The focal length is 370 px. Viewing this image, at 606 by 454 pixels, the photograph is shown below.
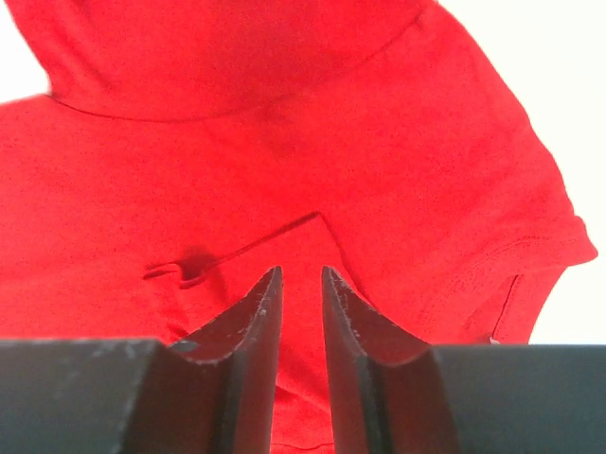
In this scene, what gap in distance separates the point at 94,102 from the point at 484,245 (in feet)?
0.739

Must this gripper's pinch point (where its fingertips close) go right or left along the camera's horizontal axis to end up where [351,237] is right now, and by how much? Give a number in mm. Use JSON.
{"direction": "right", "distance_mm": 29}

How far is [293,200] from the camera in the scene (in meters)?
0.207

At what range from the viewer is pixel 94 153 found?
0.662 ft

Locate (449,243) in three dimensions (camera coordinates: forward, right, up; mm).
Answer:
(211, 83, -7)

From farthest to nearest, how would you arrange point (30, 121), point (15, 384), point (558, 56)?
1. point (30, 121)
2. point (558, 56)
3. point (15, 384)

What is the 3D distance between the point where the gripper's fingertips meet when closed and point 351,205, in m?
0.071

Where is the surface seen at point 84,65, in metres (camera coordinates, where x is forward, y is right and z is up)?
(0.182, -0.109, 0.083)

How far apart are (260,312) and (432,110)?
140 mm

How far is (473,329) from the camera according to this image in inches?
9.18

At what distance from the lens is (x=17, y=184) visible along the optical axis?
21.2 cm

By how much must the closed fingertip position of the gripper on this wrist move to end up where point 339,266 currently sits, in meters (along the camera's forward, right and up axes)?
(0.072, 0.023, -0.003)

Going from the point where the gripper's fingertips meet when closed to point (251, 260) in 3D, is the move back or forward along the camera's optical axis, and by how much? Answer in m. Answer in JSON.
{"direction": "forward", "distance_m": 0.073}

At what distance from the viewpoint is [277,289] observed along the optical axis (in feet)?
0.379

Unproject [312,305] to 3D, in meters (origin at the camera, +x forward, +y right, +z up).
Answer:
(0.234, 0.006, -0.046)

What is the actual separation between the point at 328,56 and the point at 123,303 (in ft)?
0.646

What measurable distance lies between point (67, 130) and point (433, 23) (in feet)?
0.628

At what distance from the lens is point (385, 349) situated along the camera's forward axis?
7.2cm

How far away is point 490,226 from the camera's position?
0.669ft

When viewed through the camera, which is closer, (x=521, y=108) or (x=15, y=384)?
(x=15, y=384)

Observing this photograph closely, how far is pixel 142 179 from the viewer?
207 mm

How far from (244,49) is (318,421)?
0.246 metres

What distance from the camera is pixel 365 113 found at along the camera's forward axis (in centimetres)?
18.5

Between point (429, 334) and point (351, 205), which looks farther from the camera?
point (429, 334)

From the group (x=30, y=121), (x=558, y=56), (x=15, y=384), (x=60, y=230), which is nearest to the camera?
(x=15, y=384)

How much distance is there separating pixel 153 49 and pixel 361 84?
0.102 m
